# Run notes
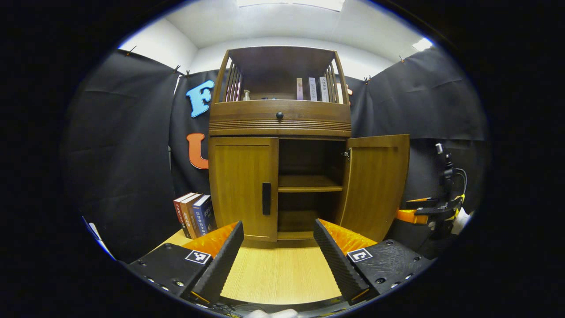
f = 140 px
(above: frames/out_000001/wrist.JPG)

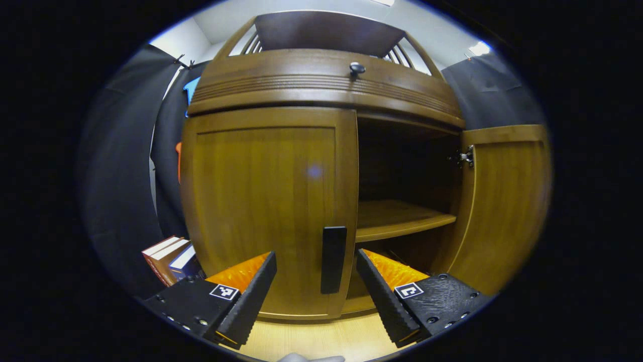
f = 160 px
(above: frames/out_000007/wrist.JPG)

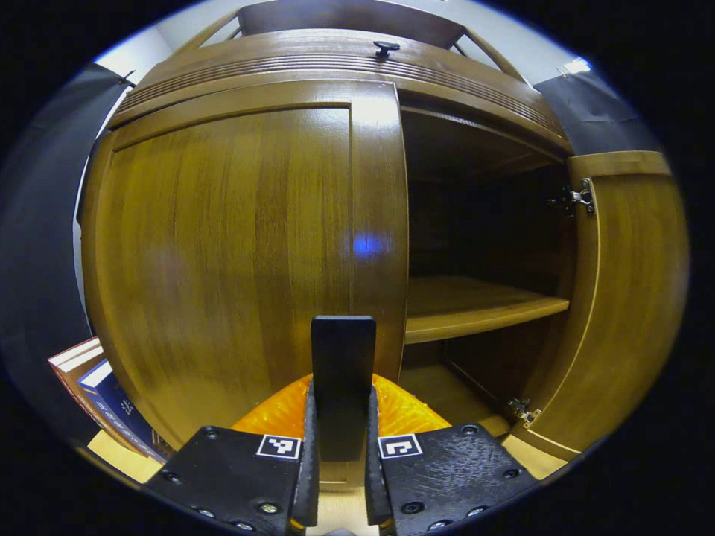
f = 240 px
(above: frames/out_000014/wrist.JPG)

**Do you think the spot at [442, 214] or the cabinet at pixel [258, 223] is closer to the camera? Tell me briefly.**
The cabinet at pixel [258, 223] is closest.

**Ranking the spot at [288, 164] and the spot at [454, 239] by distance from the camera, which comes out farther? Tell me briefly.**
The spot at [454, 239] is further away.

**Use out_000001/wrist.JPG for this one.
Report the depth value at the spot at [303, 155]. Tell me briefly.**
86.0 centimetres from the camera.

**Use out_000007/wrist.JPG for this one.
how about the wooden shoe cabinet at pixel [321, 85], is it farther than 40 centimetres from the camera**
no

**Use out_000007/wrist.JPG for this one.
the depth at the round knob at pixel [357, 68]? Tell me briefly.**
It's about 18.9 centimetres away.

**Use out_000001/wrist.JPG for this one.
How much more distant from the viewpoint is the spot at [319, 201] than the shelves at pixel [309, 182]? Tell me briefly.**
The spot at [319, 201] is farther by 24.1 centimetres.

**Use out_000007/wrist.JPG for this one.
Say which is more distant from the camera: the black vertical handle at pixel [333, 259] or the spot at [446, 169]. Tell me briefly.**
The spot at [446, 169].

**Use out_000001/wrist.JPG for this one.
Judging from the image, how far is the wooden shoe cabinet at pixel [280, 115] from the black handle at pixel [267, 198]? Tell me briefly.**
roughly 34.4 centimetres

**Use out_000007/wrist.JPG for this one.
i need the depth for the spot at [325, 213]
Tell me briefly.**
Its depth is about 22.0 centimetres.

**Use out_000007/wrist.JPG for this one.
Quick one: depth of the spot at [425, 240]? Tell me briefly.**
It's about 37.8 centimetres away.

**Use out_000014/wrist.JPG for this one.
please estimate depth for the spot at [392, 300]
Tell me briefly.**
Its depth is about 14.5 centimetres.

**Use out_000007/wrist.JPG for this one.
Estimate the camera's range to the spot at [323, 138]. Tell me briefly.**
21.2 centimetres from the camera.

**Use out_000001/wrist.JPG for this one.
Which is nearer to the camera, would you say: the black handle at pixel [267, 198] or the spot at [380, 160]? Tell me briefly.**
the spot at [380, 160]

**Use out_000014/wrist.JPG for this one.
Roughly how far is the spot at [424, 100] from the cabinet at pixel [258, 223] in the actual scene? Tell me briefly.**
My estimate is 18.6 centimetres.

